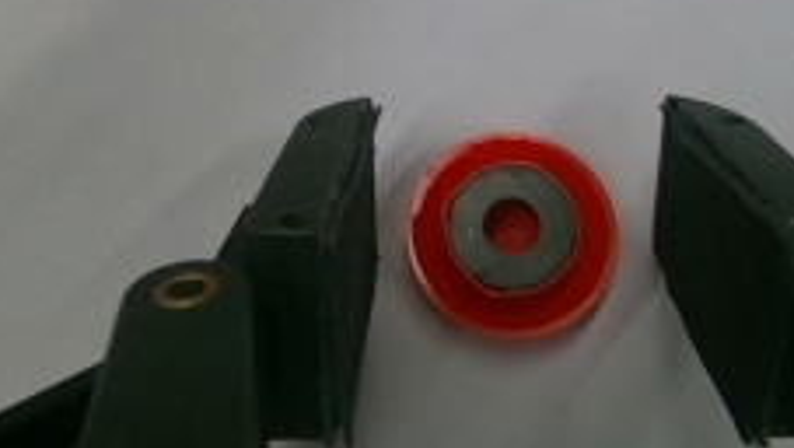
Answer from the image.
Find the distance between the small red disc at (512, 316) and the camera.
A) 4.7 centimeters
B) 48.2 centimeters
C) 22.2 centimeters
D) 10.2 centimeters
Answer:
D)
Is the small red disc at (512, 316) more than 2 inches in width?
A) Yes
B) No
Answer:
B)
